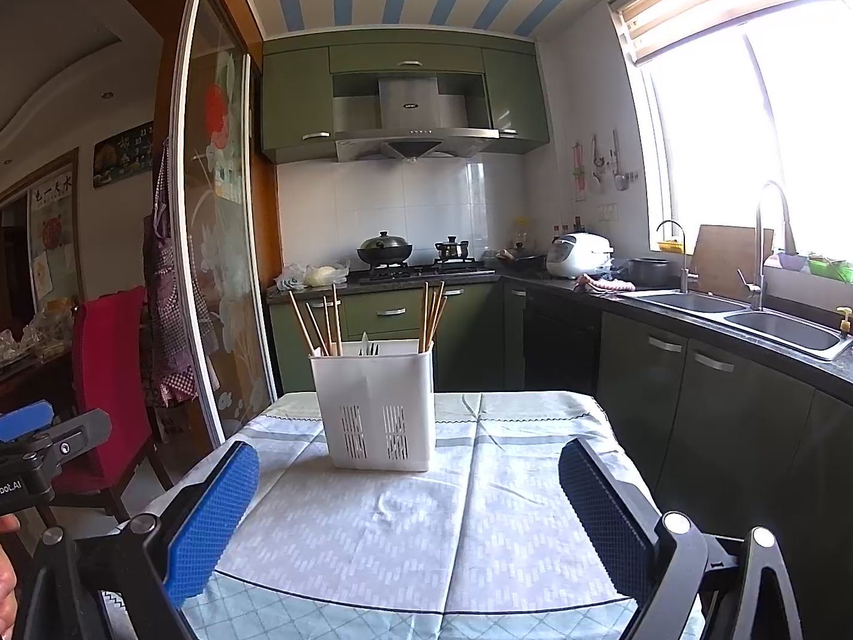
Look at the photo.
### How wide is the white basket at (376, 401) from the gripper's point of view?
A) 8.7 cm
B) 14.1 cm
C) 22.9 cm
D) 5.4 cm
B

